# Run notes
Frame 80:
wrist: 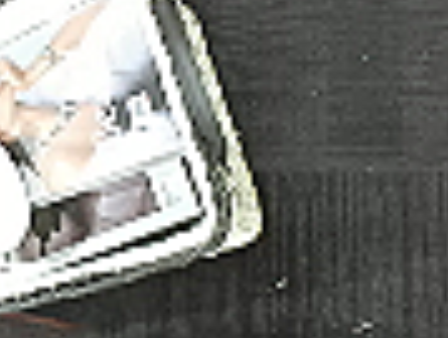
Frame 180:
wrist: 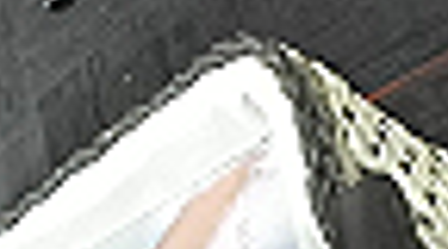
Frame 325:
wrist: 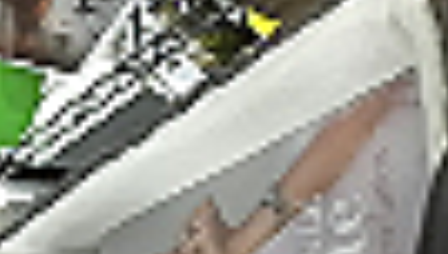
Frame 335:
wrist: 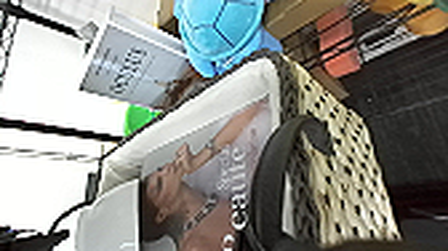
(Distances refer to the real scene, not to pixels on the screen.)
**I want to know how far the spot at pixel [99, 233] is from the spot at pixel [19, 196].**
94 inches.

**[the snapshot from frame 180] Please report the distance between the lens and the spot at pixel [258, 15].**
34 inches.

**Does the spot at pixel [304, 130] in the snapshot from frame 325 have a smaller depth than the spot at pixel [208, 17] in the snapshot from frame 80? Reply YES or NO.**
YES.

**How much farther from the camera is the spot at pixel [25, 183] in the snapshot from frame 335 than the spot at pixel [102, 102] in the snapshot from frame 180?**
39 inches.

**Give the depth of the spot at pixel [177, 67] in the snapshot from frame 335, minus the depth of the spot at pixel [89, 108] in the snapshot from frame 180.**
-25 inches.

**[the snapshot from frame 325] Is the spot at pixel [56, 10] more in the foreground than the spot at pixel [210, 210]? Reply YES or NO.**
NO.

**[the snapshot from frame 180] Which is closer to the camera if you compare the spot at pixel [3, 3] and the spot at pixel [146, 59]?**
The spot at pixel [146, 59].

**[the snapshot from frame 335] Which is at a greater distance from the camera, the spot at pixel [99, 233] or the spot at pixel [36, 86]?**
The spot at pixel [36, 86].

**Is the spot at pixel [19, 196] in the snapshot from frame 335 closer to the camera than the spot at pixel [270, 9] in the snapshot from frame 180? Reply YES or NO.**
NO.

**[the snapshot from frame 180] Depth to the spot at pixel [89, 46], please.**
45 inches.

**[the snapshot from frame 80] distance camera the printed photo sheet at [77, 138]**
16 inches.

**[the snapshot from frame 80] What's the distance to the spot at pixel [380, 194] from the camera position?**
19 inches.

